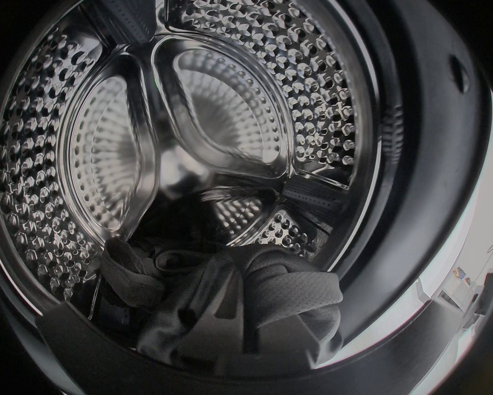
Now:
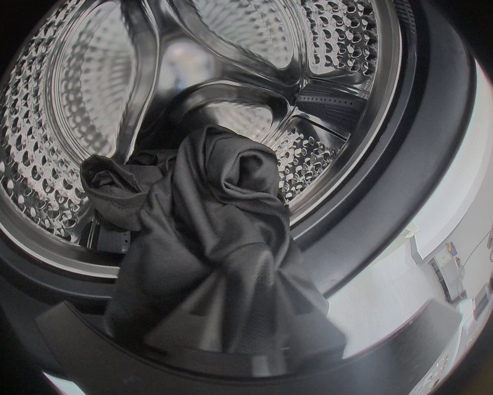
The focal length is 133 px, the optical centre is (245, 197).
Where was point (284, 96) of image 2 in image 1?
[272, 187]
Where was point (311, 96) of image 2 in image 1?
[294, 191]
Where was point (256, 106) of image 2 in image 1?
[248, 198]
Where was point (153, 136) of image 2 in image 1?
[155, 225]
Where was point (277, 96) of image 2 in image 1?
[265, 188]
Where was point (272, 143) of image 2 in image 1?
[262, 227]
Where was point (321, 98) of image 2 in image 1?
[303, 195]
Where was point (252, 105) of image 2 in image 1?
[243, 198]
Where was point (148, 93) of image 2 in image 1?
[152, 193]
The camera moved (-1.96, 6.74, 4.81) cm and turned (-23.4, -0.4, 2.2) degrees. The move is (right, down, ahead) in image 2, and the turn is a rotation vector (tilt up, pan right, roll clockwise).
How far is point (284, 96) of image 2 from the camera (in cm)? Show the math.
Match in image 1: (272, 187)
Lens distortion: too large to triangulate
Estimated depth: about 25.2 cm
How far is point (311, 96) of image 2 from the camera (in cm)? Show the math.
Match in image 1: (294, 191)
Lens distortion: too large to triangulate
Estimated depth: about 20.3 cm
